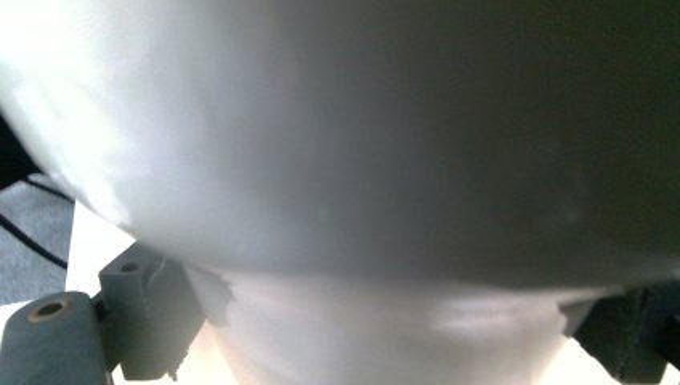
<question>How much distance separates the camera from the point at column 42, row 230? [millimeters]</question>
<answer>The camera is 1320mm from the point at column 42, row 230.</answer>
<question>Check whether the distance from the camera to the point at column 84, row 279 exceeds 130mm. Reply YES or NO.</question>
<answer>YES</answer>
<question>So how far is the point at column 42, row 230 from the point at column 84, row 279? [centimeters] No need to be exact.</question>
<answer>Looks like 147cm.</answer>
